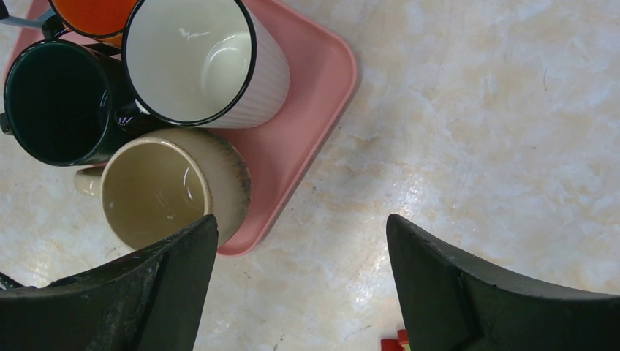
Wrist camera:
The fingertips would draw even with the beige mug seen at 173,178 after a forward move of 8.6 centimeters.
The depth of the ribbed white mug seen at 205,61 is 28.5 centimeters.
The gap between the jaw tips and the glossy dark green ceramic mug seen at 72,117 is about 23.8 centimeters.
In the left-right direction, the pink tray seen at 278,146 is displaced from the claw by 2.4 centimeters to the left.
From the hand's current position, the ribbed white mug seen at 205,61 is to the left.
